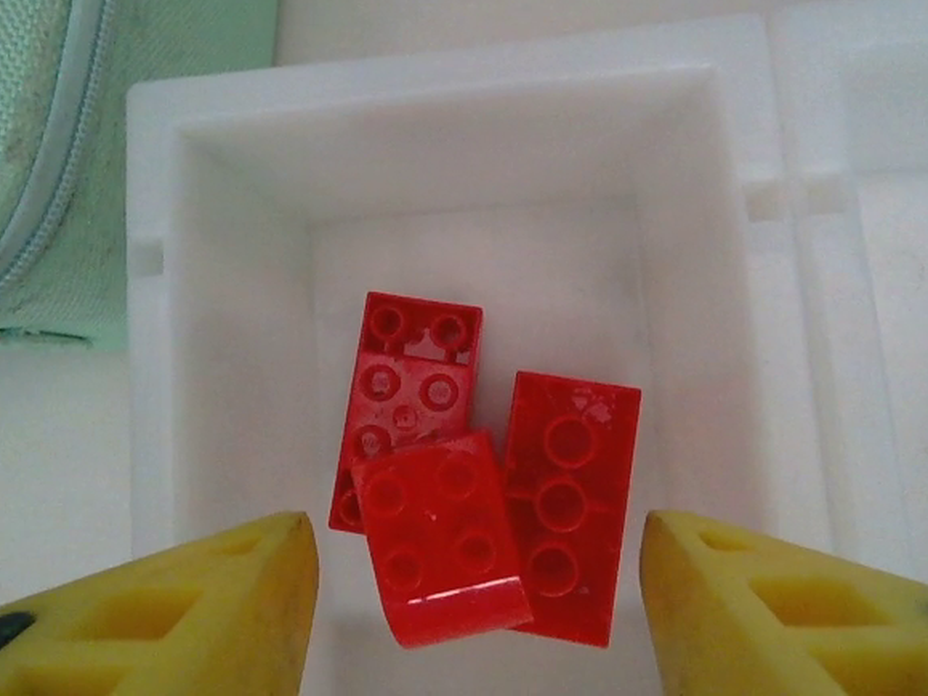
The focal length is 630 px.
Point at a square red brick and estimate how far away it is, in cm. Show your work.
Pixel: (438, 536)
Opposite edges: (418, 444), (461, 635)
Apparent size = sqrt((461 - 418)^2 + (635 - 444)^2) = 196 px
True size: about 4.2 cm
Depth = focal length * true size / apparent size = 630 * 4.2 / 196 = 13.5 cm
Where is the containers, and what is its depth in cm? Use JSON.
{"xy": [436, 105], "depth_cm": 11.8}
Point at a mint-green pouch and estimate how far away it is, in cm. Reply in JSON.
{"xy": [34, 119], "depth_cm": 11.0}
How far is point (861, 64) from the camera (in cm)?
11.3
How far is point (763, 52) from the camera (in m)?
0.110
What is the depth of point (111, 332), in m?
0.165
